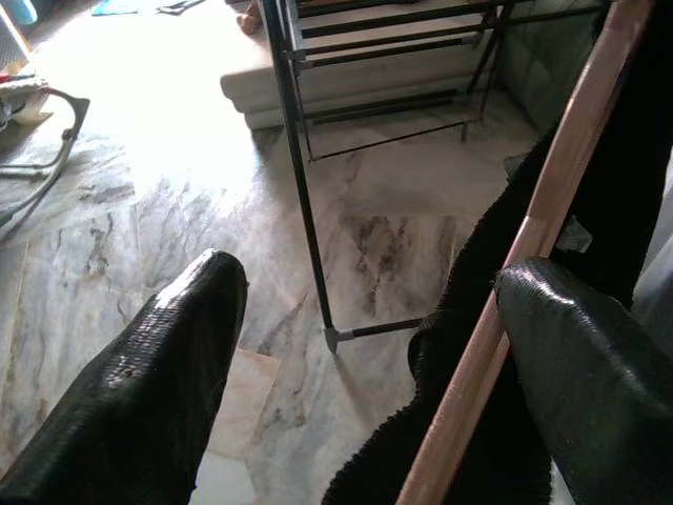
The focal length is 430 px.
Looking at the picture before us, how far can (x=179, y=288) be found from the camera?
78 millimetres

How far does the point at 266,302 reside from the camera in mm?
954

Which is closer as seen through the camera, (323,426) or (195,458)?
(195,458)

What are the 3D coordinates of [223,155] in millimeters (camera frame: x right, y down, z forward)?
(-344, -282, 1311)

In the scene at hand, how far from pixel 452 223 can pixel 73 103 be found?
125.4 centimetres

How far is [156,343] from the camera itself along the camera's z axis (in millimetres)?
65

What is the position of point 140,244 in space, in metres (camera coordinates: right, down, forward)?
(-0.504, -0.007, 1.101)

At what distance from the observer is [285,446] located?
0.758 metres

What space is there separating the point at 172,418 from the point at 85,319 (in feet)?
3.488

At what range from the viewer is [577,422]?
69mm

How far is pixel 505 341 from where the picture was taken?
107mm

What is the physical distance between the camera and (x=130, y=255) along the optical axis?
3.541ft

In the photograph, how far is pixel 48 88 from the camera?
4.301ft

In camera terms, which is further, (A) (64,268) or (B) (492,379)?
(A) (64,268)

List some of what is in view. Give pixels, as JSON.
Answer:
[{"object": "wooden hanger", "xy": [536, 231]}]

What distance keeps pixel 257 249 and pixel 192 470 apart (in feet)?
3.269

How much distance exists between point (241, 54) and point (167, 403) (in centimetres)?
140.2

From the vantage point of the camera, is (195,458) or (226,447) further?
(226,447)
